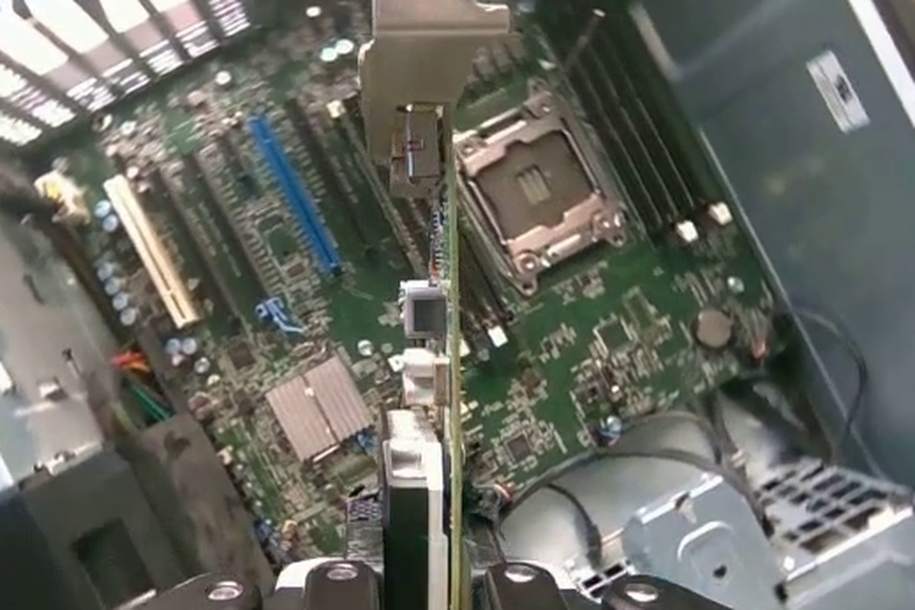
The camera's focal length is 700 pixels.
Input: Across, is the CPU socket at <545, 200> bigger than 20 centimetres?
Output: no
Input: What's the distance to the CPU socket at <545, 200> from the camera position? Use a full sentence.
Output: The CPU socket at <545, 200> has a depth from the camera of 37.3 centimetres.
